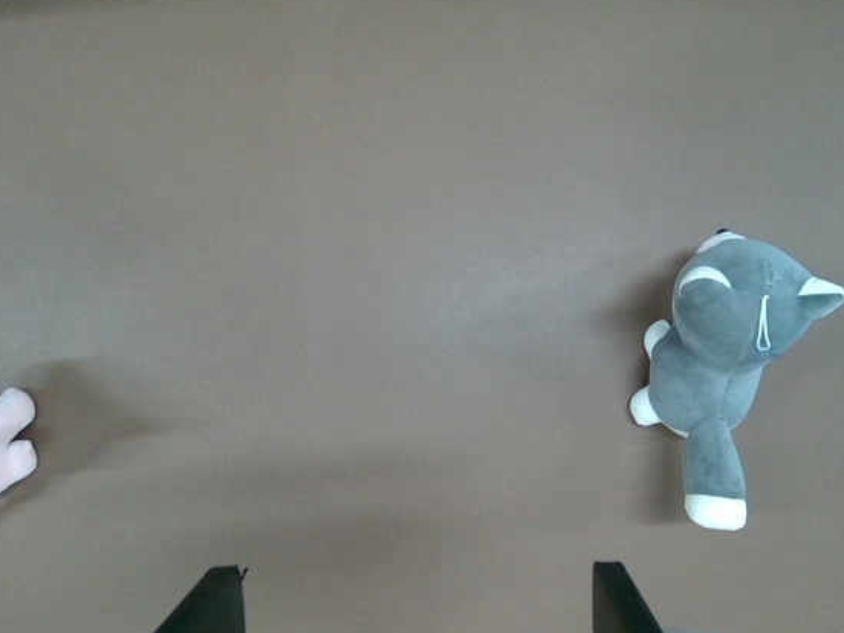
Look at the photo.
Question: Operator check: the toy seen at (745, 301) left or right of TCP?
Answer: Going by the photo, right.

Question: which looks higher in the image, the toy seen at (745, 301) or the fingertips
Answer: In the image, the toy seen at (745, 301) appears higher than the fingertips.

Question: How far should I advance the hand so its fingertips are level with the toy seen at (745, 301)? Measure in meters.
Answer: 0.331 meters forward.

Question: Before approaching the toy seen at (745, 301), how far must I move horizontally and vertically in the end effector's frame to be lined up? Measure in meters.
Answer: You'd move 0.252 meters right and 0.069 meters up.

